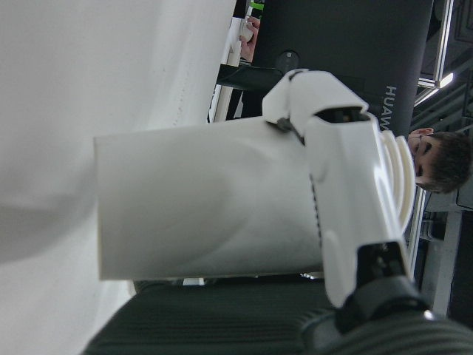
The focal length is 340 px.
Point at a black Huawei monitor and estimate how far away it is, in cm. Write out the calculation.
Position in the image: (368, 42)
Edges: (258, 37), (420, 68)
Apparent size = √((420 − 258)² + (68 − 37)²) = 165 px
Physical size ≈ 30.5 cm
Distance = focal length × physical size / apparent size = 340 × 30.5 / 165 = 62.8 cm
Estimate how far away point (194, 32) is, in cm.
39.7
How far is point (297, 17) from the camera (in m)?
0.650
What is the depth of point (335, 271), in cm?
7.6
